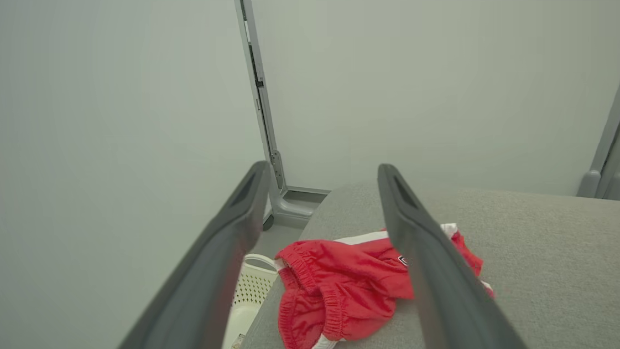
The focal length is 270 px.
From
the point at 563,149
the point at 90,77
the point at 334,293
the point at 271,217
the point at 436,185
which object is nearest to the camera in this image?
the point at 334,293

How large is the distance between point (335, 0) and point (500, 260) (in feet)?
2.318

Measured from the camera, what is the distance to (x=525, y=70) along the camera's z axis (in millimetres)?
634

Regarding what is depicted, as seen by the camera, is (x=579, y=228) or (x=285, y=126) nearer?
(x=579, y=228)

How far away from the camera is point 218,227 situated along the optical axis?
0.075 metres

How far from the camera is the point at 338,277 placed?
1.063ft

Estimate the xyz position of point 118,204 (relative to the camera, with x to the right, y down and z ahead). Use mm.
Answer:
(-330, 51, 467)

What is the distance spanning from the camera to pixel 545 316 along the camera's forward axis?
0.270m

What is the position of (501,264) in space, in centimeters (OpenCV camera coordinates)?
(23.6, 11.1, 32.9)

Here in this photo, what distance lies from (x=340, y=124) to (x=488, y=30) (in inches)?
18.33

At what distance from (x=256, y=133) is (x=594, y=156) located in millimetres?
946

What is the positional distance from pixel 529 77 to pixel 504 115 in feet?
0.352

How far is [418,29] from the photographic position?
26.32 inches

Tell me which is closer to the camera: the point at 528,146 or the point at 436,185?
the point at 436,185

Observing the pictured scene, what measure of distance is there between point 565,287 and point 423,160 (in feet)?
1.915

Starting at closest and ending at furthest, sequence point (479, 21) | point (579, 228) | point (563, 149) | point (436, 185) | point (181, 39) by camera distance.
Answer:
1. point (579, 228)
2. point (436, 185)
3. point (181, 39)
4. point (479, 21)
5. point (563, 149)

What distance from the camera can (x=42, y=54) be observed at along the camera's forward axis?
0.337 m

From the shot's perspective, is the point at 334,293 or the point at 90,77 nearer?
the point at 334,293

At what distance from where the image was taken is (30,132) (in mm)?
341

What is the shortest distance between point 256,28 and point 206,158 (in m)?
0.450

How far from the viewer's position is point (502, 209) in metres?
0.417

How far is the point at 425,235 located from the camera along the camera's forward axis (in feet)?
0.249

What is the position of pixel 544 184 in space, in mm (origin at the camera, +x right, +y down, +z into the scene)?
(683, 31, 754)
